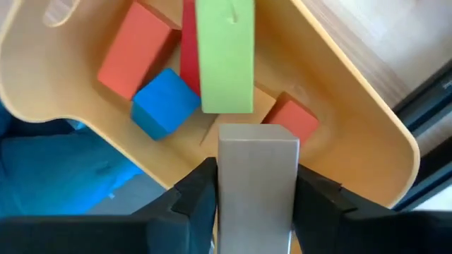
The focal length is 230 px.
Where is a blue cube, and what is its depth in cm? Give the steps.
Pixel: (164, 102)
Endpoints: (145, 86), (180, 124)
Apparent span = sqrt((180 - 145)^2 + (124 - 86)^2) = 52 px
Actual span: about 3.0 cm
Depth = focal length * actual span / apparent span = 230 * 3.0 / 52 = 13.3 cm
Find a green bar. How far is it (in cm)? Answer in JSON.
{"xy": [225, 57], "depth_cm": 10.9}
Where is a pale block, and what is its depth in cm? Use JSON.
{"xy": [256, 176], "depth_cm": 8.0}
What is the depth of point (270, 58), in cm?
16.7
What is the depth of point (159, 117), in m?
0.138
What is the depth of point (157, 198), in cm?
6.6
